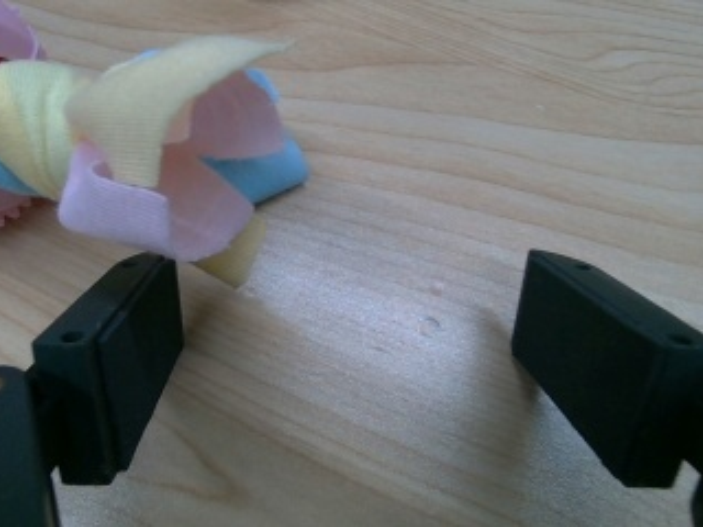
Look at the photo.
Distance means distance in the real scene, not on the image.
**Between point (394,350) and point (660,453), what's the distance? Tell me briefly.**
Estimated: 4.9 centimeters.

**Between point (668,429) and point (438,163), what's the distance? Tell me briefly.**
Estimated: 8.1 centimeters.

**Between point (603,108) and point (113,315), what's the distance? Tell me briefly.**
Estimated: 14.1 centimeters.

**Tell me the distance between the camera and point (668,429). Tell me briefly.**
About 6.5 centimeters.

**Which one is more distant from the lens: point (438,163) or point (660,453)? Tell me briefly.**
Point (438,163) sits farther back.

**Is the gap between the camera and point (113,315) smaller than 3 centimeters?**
no

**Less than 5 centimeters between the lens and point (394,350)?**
no

